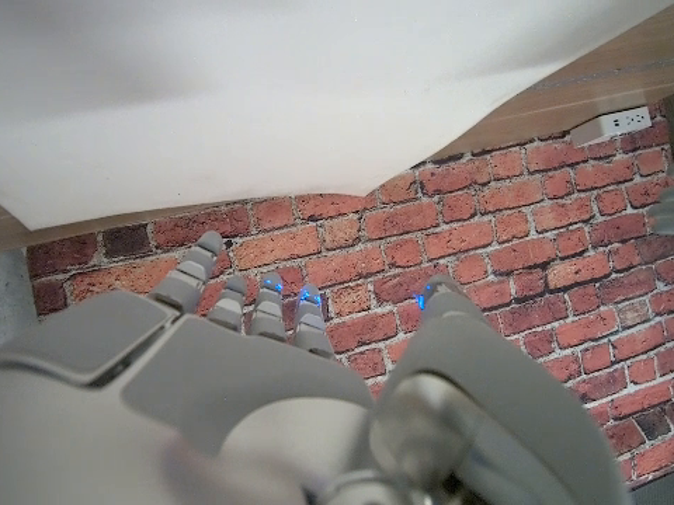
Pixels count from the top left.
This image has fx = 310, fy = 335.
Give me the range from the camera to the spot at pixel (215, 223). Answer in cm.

61.8

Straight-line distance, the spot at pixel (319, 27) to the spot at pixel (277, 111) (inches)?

3.8

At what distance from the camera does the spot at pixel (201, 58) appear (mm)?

208

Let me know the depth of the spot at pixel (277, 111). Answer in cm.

30.4

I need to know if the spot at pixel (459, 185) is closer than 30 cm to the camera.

no

